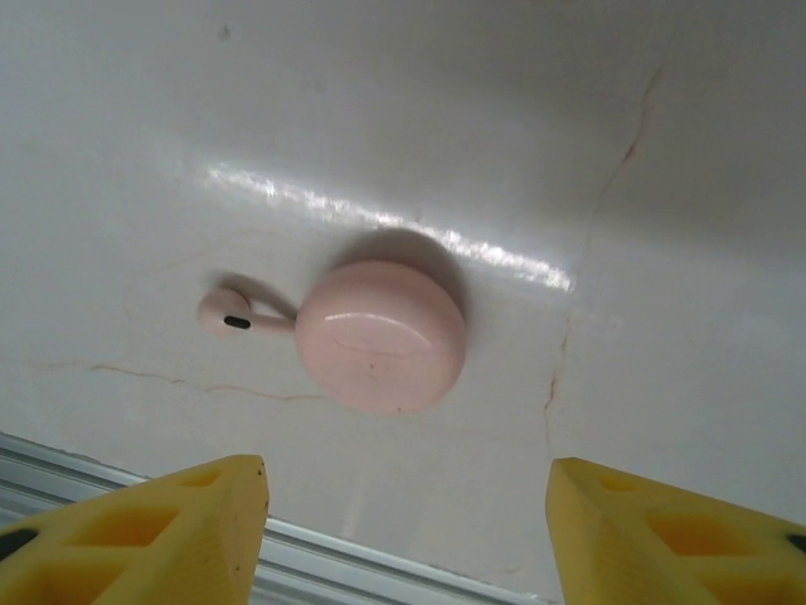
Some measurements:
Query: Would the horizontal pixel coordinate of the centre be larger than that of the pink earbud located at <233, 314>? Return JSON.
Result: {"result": "yes"}
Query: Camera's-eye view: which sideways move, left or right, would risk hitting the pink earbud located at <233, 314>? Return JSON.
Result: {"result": "left"}
